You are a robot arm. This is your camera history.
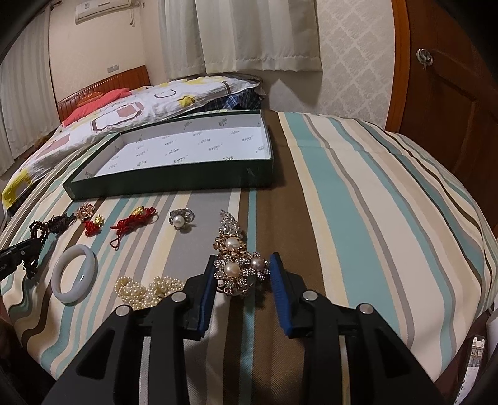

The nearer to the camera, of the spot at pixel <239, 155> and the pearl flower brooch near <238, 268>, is the pearl flower brooch near <238, 268>.
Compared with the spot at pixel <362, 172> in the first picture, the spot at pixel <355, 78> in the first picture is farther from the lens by 326 mm.
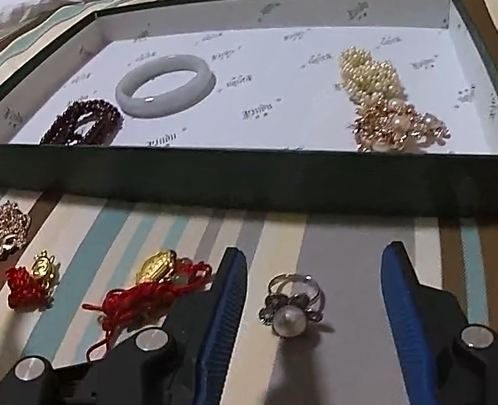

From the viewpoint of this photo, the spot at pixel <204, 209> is 195 mm away.
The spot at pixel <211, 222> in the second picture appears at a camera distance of 189 mm.
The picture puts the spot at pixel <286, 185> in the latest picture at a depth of 171 mm.
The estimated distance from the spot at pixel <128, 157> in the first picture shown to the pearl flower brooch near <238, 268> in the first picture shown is 326 mm.
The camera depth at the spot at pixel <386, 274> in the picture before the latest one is 118 mm.
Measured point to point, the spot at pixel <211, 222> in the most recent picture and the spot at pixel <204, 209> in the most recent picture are 9 mm apart.
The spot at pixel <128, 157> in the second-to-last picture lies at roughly 307 mm from the camera.
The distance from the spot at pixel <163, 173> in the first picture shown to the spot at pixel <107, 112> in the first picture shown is 936 mm.
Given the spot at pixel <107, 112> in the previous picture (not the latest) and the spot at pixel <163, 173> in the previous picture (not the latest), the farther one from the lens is the spot at pixel <107, 112> in the previous picture (not the latest).
